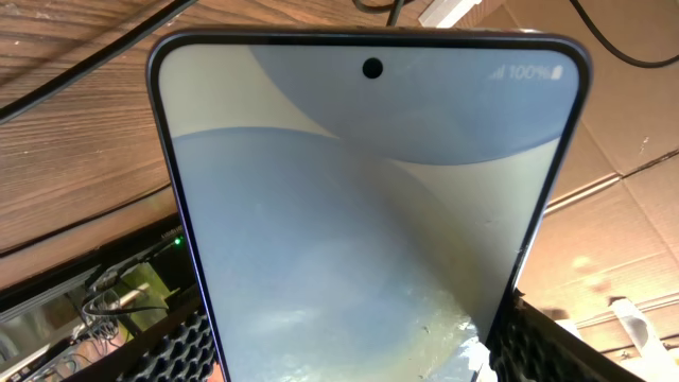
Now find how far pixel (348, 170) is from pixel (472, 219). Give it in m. 0.029
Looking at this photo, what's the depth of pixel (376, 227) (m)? 0.076
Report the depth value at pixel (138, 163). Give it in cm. 26.4
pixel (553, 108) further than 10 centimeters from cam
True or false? false
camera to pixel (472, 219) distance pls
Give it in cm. 7.5
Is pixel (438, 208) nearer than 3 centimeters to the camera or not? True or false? false
